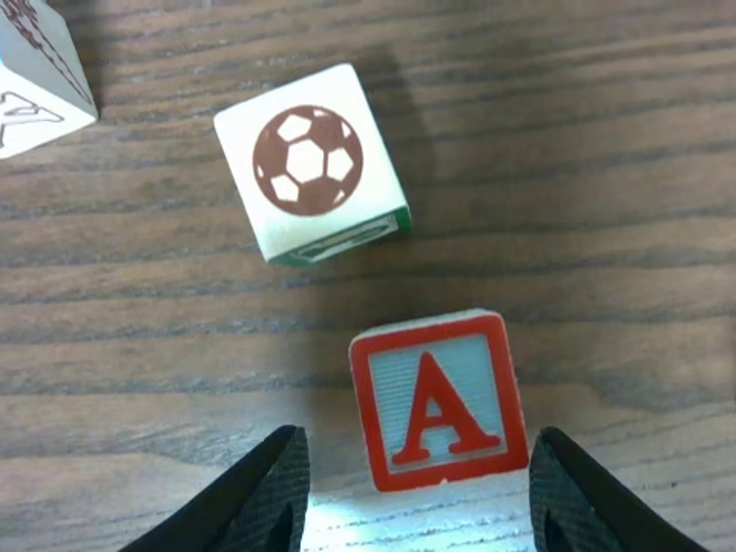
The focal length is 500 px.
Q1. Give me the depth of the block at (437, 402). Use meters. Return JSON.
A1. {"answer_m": 0.092}

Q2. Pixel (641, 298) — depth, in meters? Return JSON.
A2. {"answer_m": 0.116}

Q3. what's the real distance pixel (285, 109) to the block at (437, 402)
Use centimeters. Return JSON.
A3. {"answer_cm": 6.3}

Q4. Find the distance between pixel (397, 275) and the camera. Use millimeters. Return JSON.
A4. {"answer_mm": 124}

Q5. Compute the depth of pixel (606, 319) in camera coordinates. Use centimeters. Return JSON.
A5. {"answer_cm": 11.7}

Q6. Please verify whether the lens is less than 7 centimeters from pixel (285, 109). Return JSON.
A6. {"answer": false}

